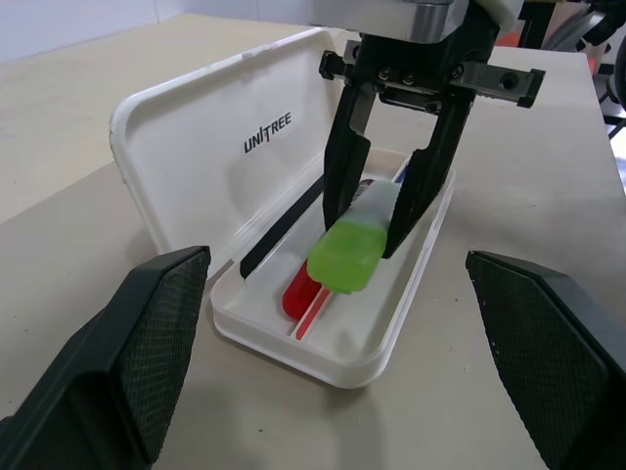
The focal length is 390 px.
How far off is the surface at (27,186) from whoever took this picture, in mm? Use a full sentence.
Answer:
Relative to the camera, the surface at (27,186) sits at a depth of 295 mm.
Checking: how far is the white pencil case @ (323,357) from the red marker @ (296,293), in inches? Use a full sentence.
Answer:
The real-world distance between the white pencil case @ (323,357) and the red marker @ (296,293) is approximately 1.7 in.
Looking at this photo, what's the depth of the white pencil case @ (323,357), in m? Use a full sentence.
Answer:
The estimated depth of the white pencil case @ (323,357) from the camera is 0.155 m.
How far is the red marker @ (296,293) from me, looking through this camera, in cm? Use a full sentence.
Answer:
The red marker @ (296,293) sits 19.1 cm from the camera.
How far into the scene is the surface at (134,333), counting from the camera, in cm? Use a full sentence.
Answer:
The depth of the surface at (134,333) is 6.2 cm.
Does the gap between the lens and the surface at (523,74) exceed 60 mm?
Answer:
yes
